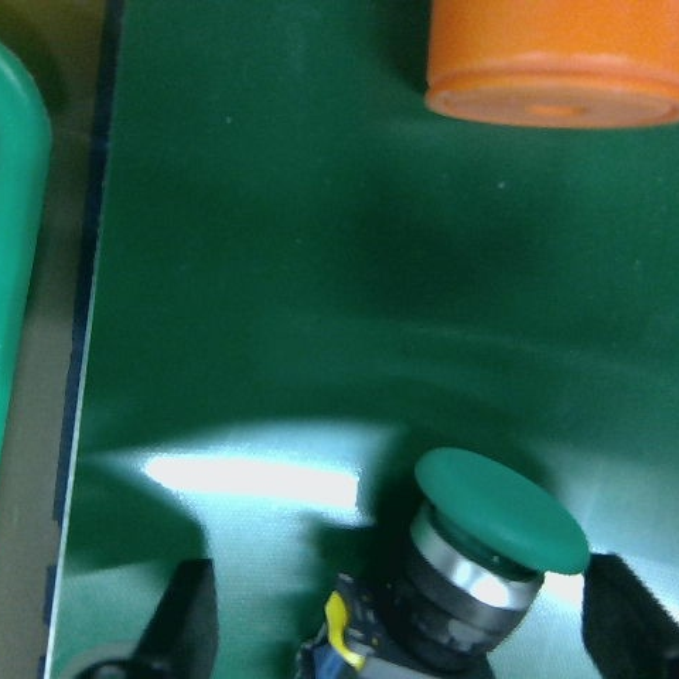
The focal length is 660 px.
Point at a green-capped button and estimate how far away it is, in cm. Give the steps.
Pixel: (483, 495)
Opposite edges: (421, 458), (586, 564)
Span in the image = √((586 − 421)² + (564 − 458)²) = 196 px
Physical span ≈ 3.8 cm
Depth = focal length × physical span ÷ span in the image = 660 × 3.8 ÷ 196 = 12.8 cm
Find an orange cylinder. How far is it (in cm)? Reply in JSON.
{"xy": [511, 62], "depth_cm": 9.6}
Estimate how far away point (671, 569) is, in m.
0.157
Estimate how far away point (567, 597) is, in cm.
12.5
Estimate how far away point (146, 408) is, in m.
0.135
